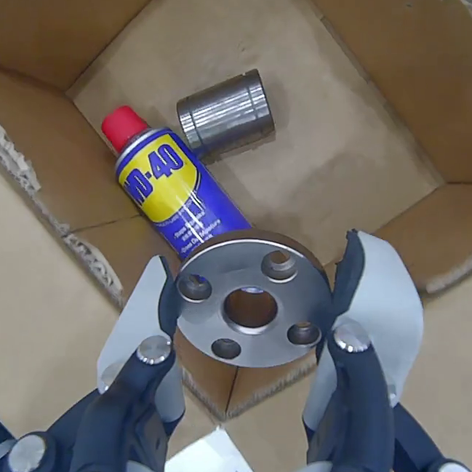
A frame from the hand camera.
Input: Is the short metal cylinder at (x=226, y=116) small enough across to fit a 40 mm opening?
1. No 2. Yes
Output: 1
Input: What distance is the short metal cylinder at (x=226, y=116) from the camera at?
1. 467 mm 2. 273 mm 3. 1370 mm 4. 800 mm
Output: 2
